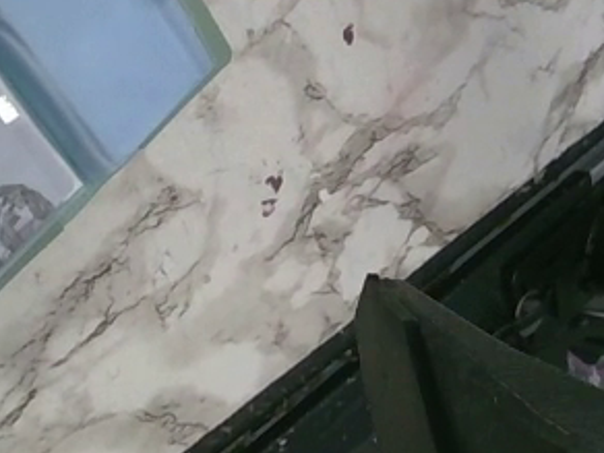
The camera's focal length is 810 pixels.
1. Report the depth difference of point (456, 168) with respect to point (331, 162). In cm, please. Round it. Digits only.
7
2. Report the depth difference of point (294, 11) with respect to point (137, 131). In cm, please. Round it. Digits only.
6
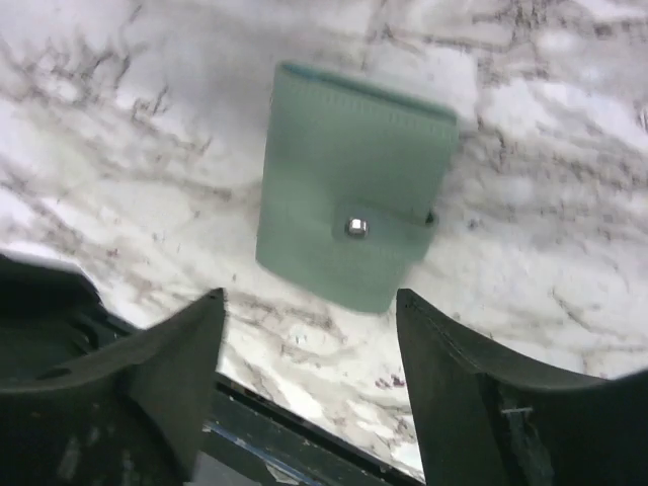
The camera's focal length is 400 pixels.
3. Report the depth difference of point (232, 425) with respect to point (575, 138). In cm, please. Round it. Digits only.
23
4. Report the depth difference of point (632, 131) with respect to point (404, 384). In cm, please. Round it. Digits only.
-11
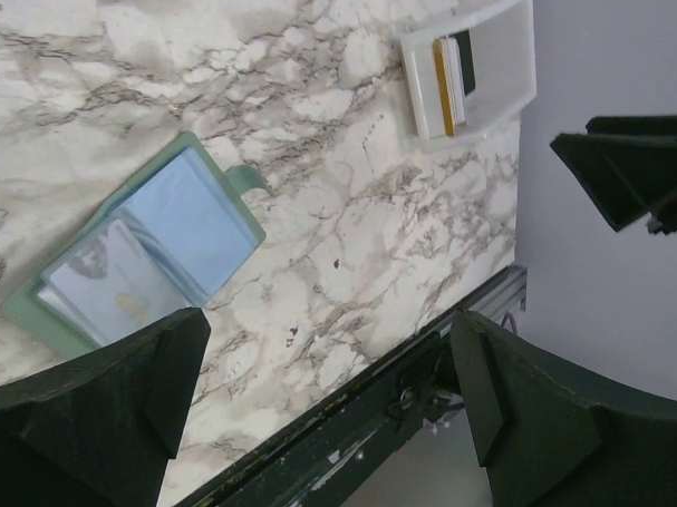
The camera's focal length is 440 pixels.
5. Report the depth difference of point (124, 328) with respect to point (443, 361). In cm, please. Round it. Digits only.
-33
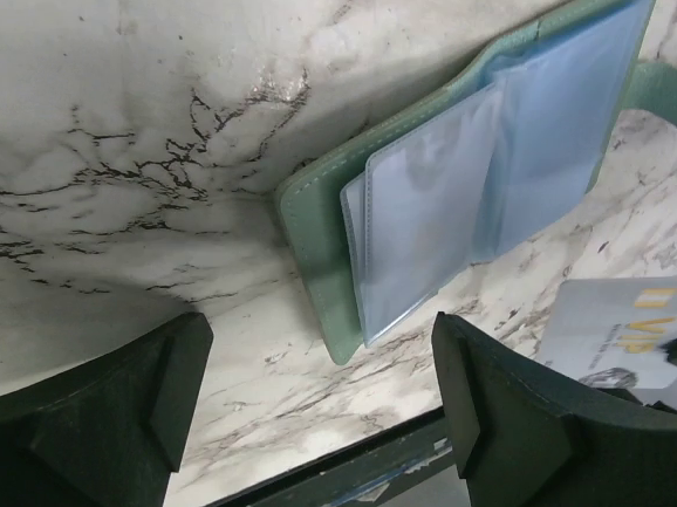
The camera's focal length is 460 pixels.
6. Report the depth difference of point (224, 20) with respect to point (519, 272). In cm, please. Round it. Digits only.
-16
